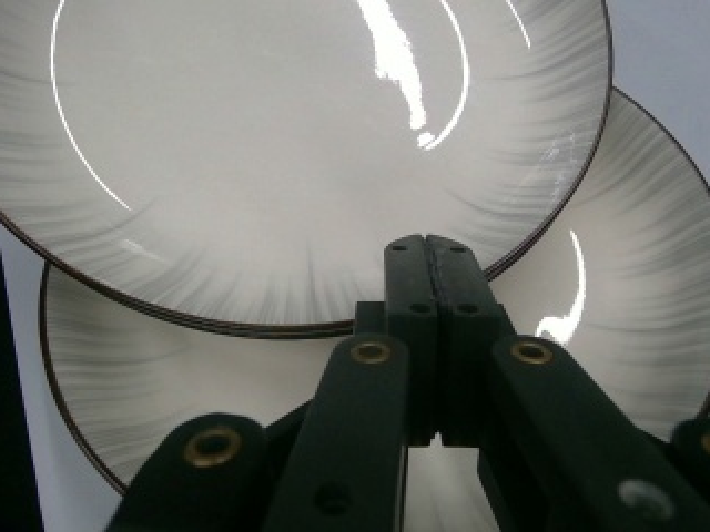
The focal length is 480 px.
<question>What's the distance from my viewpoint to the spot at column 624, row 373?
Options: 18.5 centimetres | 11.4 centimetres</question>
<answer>11.4 centimetres</answer>
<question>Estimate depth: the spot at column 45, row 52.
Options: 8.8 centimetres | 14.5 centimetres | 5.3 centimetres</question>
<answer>14.5 centimetres</answer>
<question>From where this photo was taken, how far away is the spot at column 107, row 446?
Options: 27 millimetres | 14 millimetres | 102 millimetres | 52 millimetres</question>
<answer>102 millimetres</answer>
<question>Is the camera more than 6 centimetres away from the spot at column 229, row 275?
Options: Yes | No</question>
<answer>Yes</answer>
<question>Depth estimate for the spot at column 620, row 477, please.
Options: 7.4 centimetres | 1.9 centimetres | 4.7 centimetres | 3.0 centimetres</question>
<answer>4.7 centimetres</answer>
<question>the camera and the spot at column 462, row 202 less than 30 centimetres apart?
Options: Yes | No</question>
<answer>Yes</answer>
